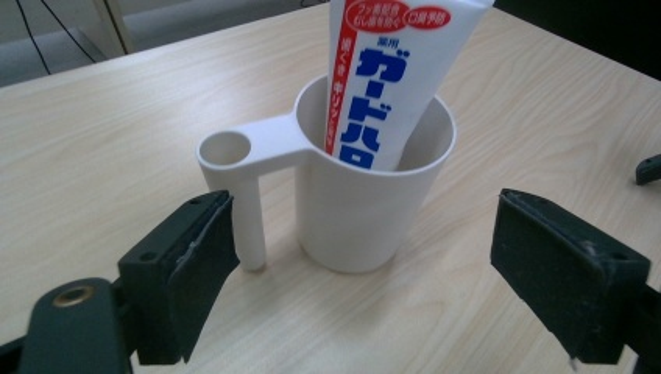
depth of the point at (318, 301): 19.8 cm
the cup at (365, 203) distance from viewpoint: 14.8 cm
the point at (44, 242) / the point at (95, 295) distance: 19.8 cm
